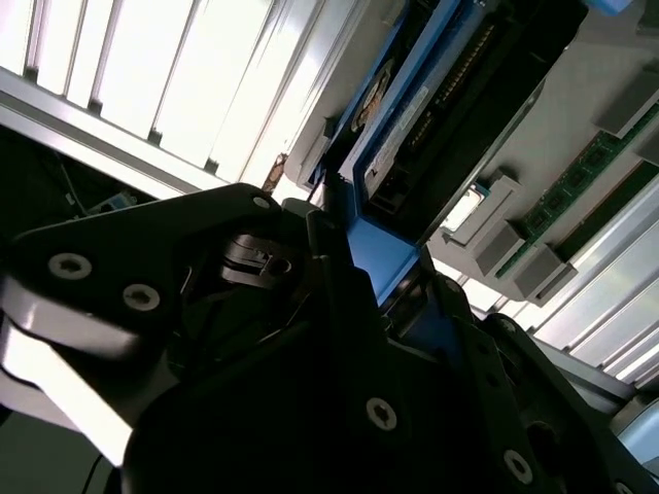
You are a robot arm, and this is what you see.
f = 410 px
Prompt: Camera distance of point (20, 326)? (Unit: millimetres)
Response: 62 millimetres.

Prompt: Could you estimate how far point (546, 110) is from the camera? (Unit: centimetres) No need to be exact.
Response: 24 centimetres.

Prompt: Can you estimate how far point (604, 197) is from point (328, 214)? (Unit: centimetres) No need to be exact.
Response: 23 centimetres.

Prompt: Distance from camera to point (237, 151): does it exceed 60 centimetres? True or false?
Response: False.

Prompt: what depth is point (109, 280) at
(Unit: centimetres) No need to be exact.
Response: 7 centimetres.

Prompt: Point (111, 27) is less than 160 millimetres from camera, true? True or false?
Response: False.

